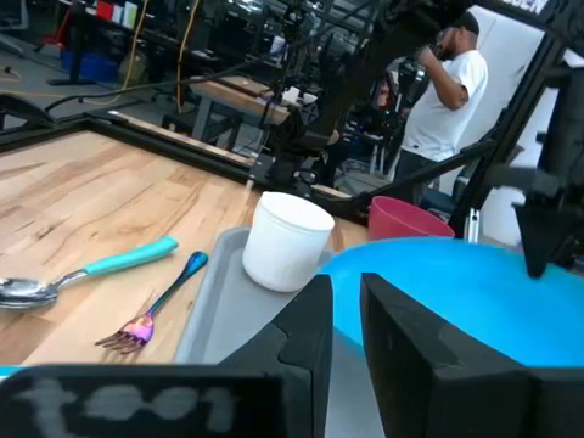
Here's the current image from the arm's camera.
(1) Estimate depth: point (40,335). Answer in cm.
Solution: 29.8
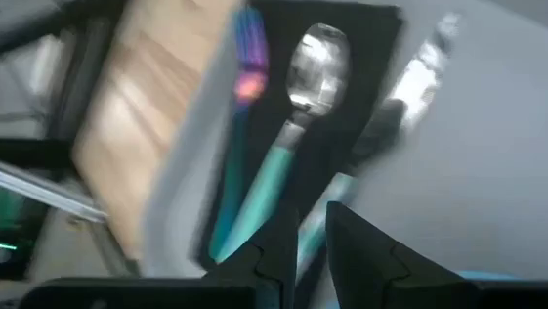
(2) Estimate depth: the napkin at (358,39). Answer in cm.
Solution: 19.8
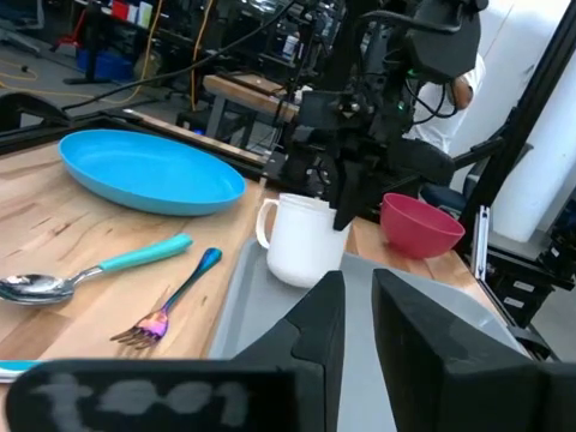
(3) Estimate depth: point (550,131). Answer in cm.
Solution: 354.8
